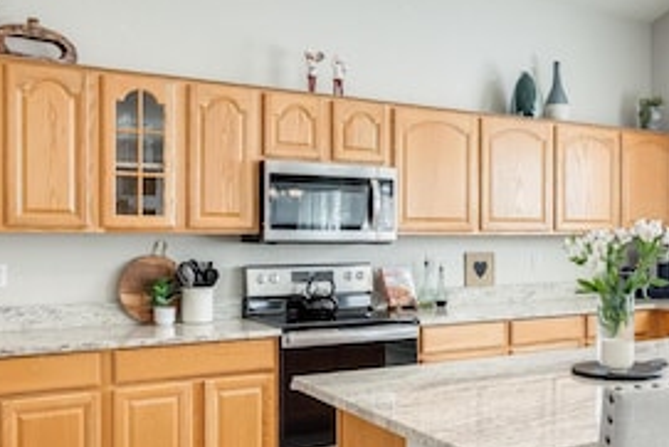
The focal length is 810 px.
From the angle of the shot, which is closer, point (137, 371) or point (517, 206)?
point (137, 371)

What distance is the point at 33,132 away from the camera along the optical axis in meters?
3.78

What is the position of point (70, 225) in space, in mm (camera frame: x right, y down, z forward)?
(-1115, 14, 3842)

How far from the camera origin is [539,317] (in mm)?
4624

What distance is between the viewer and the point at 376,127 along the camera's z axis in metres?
4.49

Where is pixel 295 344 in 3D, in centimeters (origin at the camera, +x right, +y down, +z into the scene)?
(-16, 57, 389)

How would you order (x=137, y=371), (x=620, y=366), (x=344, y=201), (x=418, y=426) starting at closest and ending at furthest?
(x=418, y=426), (x=620, y=366), (x=137, y=371), (x=344, y=201)

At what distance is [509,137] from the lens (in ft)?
16.0

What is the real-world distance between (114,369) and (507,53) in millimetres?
3101

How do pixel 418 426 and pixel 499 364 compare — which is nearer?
pixel 418 426

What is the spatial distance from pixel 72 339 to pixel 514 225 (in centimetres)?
255

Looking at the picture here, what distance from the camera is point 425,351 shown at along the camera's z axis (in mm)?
4302

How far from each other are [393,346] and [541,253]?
1.70 meters

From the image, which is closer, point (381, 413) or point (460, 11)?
point (381, 413)

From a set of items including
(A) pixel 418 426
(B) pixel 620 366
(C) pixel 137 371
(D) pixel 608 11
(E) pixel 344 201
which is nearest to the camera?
(A) pixel 418 426

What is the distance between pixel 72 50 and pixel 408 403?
2645 millimetres

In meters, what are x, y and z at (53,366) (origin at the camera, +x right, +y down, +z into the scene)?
(-1.09, 0.58, 3.54)

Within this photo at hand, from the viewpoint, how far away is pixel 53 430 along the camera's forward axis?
139 inches

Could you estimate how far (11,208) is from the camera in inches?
148

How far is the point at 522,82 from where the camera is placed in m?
5.02

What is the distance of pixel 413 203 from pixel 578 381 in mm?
2426

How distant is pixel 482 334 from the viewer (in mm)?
4430

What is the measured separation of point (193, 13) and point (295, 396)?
203cm
